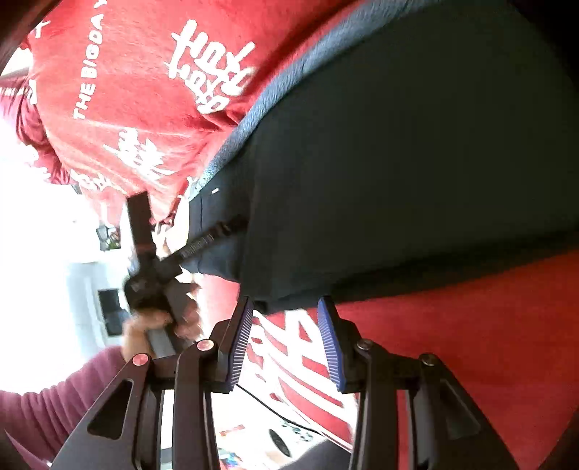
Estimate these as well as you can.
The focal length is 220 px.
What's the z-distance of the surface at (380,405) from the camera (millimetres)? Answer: 46
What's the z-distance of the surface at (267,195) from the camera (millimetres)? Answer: 209
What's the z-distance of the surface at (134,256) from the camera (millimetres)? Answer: 183
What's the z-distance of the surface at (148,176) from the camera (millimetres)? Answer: 522
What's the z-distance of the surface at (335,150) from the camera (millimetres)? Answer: 140
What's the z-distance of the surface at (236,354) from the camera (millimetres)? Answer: 77
